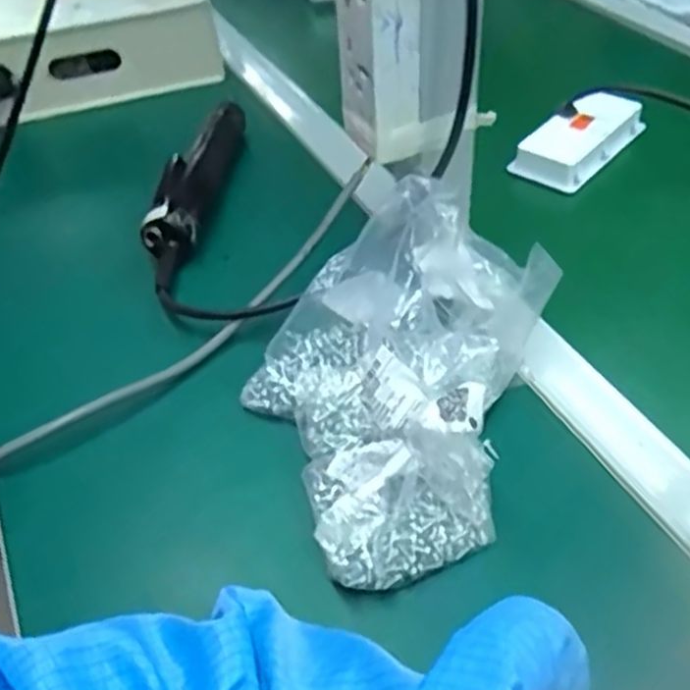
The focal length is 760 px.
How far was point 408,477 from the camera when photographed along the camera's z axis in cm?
38.2

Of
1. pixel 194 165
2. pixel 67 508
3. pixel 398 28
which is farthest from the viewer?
pixel 194 165

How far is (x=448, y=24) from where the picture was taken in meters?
0.44

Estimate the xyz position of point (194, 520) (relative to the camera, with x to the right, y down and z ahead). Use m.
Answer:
(-0.096, 0.113, 0.500)

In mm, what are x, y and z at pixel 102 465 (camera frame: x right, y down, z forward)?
(-144, 71, 463)

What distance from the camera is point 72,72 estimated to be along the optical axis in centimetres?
75.6

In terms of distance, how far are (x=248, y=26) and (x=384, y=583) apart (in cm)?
110.6

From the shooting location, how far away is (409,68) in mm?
437

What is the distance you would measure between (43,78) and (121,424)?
0.45m

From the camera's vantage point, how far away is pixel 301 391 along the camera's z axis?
1.457 feet

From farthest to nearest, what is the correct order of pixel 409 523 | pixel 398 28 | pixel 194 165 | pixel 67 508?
1. pixel 194 165
2. pixel 67 508
3. pixel 398 28
4. pixel 409 523

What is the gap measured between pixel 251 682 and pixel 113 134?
2.056 ft

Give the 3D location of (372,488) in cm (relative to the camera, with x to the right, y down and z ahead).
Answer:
(1.4, 6.9, 37.1)

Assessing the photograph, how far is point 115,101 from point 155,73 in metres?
0.05

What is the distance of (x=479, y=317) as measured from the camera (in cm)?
44.2

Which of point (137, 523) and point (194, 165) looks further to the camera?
point (194, 165)

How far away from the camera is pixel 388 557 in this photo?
1.207 feet

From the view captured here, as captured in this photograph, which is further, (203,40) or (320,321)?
(203,40)

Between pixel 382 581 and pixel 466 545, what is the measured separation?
0.153 feet

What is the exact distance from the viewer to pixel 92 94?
30.81 inches

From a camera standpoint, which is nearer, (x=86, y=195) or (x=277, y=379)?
(x=277, y=379)

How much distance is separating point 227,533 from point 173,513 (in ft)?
0.13

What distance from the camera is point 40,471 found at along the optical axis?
44.7 centimetres
